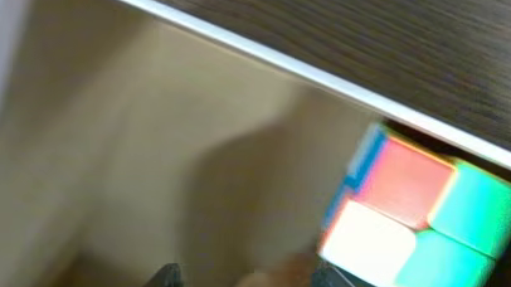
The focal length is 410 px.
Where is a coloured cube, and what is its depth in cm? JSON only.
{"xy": [476, 217], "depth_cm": 13.8}
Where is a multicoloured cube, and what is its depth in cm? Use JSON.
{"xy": [423, 218], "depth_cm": 13.9}
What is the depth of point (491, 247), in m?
0.14
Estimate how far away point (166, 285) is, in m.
0.08
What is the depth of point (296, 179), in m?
0.20
